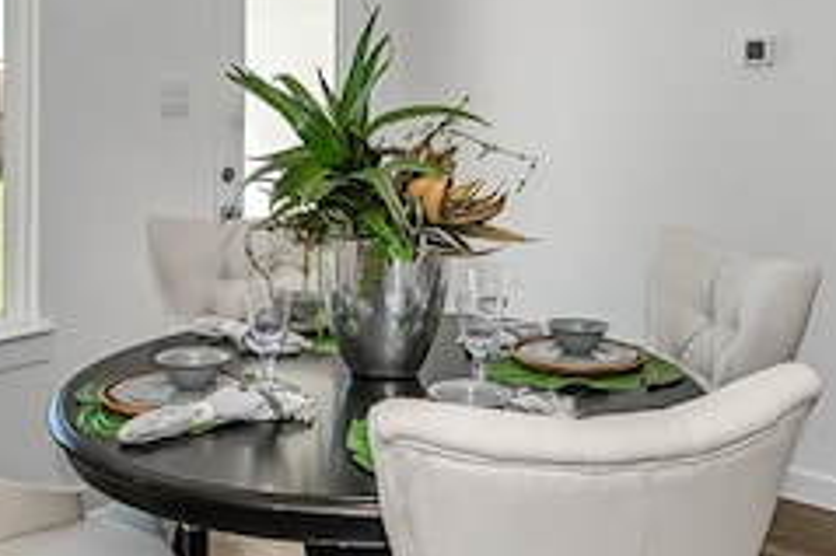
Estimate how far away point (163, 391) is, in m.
2.057
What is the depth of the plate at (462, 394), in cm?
191.9
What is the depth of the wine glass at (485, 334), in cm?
220.9
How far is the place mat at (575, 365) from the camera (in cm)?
227.5
